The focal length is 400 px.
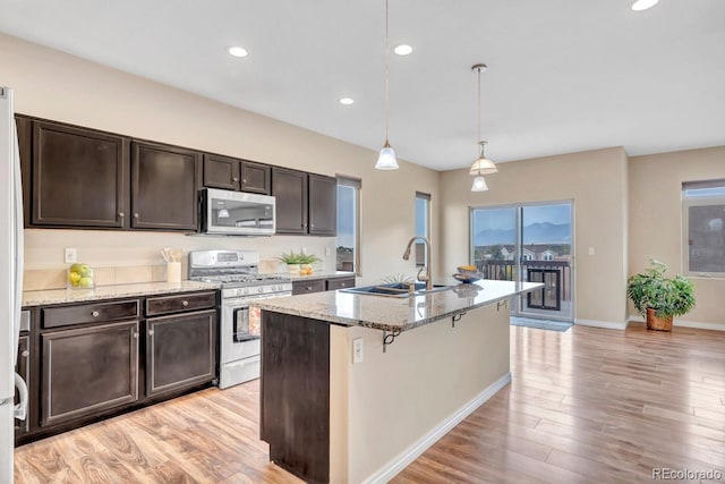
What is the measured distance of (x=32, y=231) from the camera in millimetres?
2822

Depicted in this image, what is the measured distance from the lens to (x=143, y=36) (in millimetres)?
2721

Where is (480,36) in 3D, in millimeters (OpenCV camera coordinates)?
(803, -1391, 2713)

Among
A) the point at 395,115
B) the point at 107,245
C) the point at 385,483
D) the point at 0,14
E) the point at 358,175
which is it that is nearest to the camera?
the point at 385,483

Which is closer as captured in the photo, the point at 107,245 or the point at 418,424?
the point at 418,424

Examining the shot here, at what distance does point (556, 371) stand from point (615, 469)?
68.1 inches

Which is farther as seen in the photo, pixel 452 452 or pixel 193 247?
pixel 193 247

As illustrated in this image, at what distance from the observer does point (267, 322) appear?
2.27m

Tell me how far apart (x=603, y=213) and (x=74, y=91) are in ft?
20.9

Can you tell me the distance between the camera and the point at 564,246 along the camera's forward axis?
6266 millimetres

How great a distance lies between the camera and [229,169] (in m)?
3.83

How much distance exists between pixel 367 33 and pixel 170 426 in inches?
116

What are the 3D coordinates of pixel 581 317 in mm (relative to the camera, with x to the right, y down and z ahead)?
(3303, 1144, 6023)

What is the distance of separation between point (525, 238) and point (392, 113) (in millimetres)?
3577

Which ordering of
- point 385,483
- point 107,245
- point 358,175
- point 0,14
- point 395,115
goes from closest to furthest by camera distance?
point 385,483 < point 0,14 < point 107,245 < point 395,115 < point 358,175

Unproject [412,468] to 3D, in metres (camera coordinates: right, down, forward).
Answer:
(0.28, 1.24, 2.19)

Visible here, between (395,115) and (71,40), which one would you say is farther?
(395,115)

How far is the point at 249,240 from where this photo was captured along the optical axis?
167 inches

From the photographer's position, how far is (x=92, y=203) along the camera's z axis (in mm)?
2922

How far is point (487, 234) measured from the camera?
279 inches

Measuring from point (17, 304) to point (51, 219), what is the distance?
162 centimetres

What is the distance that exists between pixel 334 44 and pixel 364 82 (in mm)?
676

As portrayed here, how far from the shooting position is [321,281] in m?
4.32
